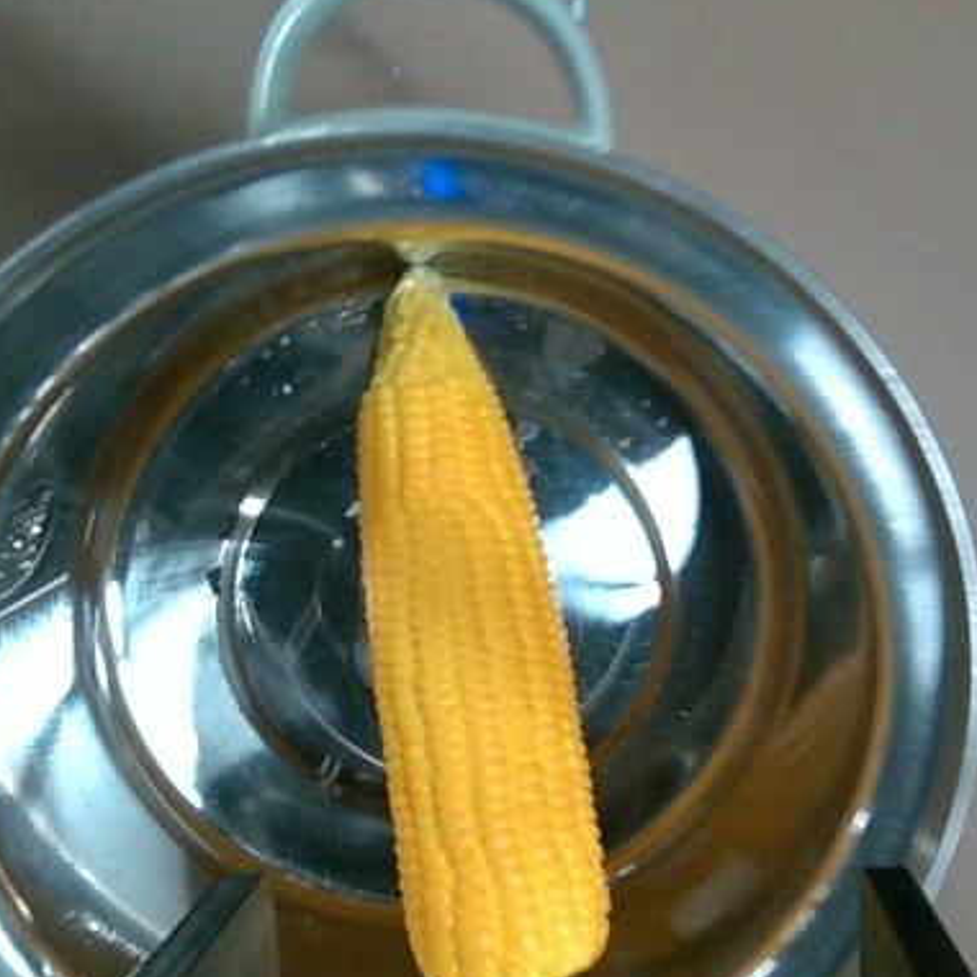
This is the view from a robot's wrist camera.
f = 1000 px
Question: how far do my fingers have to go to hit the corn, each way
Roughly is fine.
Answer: About 3 cm left, 2 cm up and 7 cm forward.

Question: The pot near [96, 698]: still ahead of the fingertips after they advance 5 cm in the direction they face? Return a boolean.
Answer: True

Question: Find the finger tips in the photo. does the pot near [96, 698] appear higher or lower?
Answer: In the photo, the pot near [96, 698] appears higher than the finger tips.

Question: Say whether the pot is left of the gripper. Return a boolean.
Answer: True

